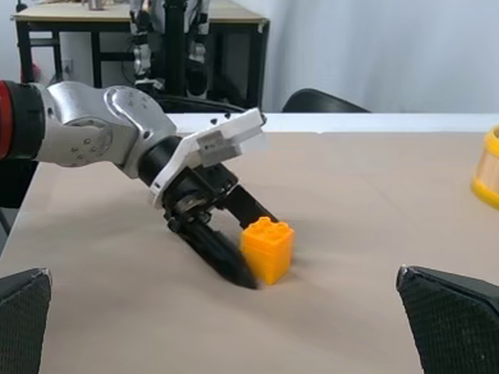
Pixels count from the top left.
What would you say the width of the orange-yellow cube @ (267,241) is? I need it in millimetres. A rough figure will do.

45 mm

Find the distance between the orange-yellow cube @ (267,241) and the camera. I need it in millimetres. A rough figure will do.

370 mm

